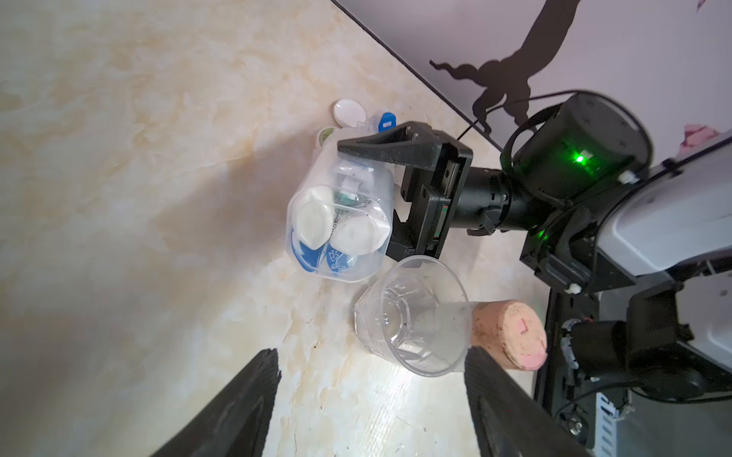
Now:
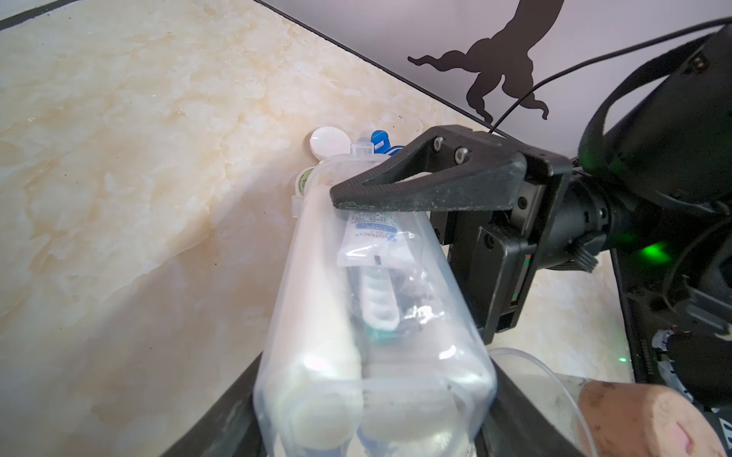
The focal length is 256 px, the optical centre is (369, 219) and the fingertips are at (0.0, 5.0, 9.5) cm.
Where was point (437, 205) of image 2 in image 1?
[393, 159]
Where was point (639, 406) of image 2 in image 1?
[501, 305]
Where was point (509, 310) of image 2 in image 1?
[433, 242]
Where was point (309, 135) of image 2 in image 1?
[334, 102]
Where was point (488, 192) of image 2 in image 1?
[420, 157]
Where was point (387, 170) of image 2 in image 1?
[374, 138]
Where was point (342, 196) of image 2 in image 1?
[342, 144]
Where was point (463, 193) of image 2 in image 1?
[406, 155]
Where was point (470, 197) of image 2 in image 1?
[410, 158]
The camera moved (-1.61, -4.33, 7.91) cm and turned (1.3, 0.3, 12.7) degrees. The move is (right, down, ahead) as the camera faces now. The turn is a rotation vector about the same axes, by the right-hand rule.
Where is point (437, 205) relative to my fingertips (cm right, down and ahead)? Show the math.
Same point in image 1: (393, 159)
Lens distortion: small, but non-square pixels can throw off triangulation
Depth by eye: about 11.4 cm
Right of the camera = (x - centre x) * depth / focal length = (437 - 369) * 11.4 / 256 = 3.0 cm
Down from the camera = (y - centre y) * depth / focal length = (205 - 219) * 11.4 / 256 = -0.6 cm
From the fingertips = (right, down, depth) - fingertips = (3.0, -0.6, 11.4) - (0.0, 5.0, 9.5) = (3.0, -5.6, 1.9) cm
Would the fingertips close on that exact spot? no
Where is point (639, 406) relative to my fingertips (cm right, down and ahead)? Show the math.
Same point in image 1: (501, 305)
Lens distortion: small
With the camera's turn undone = (501, 305) rotated by (-1.3, -0.3, -12.7) degrees = (517, 280)
Parallax in y = 280 - 406 = -126 px
Pixels from centre = 280 - 219 = 61 px
Depth = (focal length * move down - pixels from centre * move ahead) / parallax = (256 * (-4.33) - 61 * 7.91) / (-126) = (-1108.48 - 482.51) / (-126) = -1590.99 / (-126) = 12.6 cm
Right of the camera: about 13.3 cm
Down from the camera: about 8.7 cm
From the fingertips = (right, down, depth) - fingertips = (13.3, 8.7, 12.6) - (0.0, 5.0, 9.5) = (13.3, 3.7, 3.1) cm
Would the fingertips close on that exact spot? no
